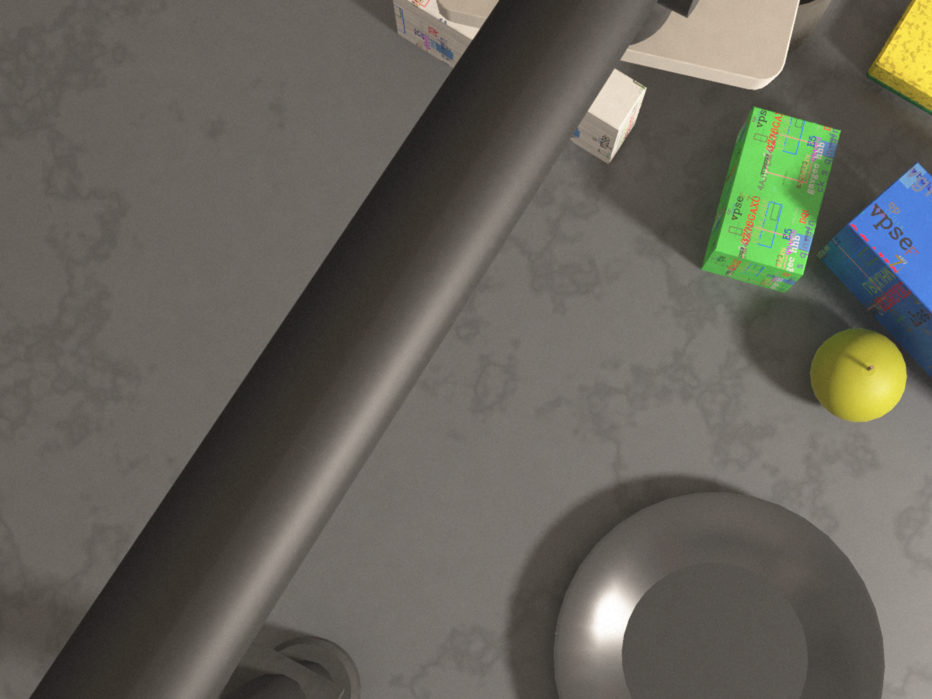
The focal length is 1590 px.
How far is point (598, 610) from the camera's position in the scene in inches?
41.90

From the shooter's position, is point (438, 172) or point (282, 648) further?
point (282, 648)

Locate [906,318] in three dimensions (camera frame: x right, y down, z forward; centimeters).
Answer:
(29.1, -2.0, 105.4)

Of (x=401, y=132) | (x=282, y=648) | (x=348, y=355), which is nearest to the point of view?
(x=348, y=355)

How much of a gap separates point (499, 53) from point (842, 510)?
2.313ft

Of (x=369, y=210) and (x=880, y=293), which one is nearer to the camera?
(x=369, y=210)

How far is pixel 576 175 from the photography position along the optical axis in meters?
1.123

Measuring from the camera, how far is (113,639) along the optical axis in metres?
0.395

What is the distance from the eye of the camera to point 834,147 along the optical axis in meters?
1.057

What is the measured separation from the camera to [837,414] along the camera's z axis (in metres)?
1.062

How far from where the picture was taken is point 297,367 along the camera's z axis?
420 mm

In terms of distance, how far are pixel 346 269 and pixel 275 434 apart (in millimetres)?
50

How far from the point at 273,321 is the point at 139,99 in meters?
0.189

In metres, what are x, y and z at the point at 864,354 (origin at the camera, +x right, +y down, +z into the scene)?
(0.261, 0.003, 1.044)

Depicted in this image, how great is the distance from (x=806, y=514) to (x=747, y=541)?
0.048m

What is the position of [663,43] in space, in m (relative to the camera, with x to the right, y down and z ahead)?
(0.079, -0.122, 0.636)

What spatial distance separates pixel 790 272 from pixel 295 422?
687 millimetres

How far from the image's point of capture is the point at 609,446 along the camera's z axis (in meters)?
1.093

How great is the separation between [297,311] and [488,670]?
0.680m

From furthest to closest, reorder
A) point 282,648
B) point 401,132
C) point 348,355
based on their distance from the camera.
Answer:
1. point 401,132
2. point 282,648
3. point 348,355

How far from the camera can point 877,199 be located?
1.019 m

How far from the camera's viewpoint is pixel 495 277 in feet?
3.648
